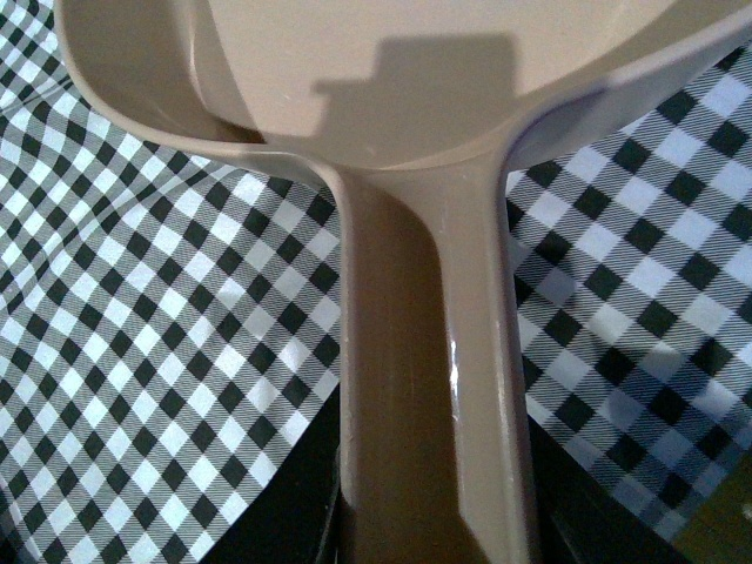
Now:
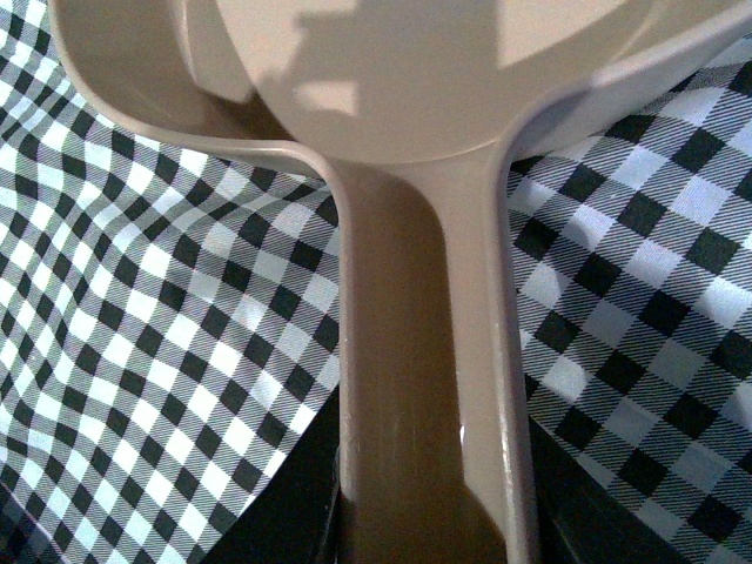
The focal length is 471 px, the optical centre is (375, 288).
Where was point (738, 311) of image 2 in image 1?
[565, 295]
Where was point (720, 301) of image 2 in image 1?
[554, 286]
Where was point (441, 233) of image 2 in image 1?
moved
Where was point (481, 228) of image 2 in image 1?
moved
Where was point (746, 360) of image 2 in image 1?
[567, 332]
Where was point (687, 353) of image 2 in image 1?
[527, 323]
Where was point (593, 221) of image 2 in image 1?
hidden
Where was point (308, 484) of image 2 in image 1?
on the gripper
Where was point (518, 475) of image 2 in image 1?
on the gripper
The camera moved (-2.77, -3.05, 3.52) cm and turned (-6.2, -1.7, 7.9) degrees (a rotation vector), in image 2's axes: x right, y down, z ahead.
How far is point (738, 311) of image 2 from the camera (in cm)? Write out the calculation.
Match in image 1: (565, 295)
Lens distortion: small
With the camera's turn undone = (565, 295) rotated by (6.2, 1.7, -7.9) degrees = (578, 216)
Parallax in x = 578 - 738 = -160 px
Pixels from centre = 578 - 375 = 203 px
Depth = (focal length * move right - pixels from centre * move ahead) / parallax = (471 * (-2.77) - 203 * 3.52) / (-160) = (-1304.67 - 714.56) / (-160) = -2019.23 / (-160) = 12.6 cm
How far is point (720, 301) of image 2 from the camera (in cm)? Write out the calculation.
Match in image 1: (554, 286)
Lens distortion: small
With the camera's turn undone = (554, 286) rotated by (6.2, 1.7, -7.9) degrees = (566, 208)
Parallax in x = 566 - 720 = -154 px
Pixels from centre = 566 - 375 = 191 px
Depth = (focal length * move right - pixels from centre * move ahead) / parallax = (471 * (-2.77) - 191 * 3.52) / (-154) = (-1304.67 - 672.32) / (-154) = -1976.99 / (-154) = 12.8 cm
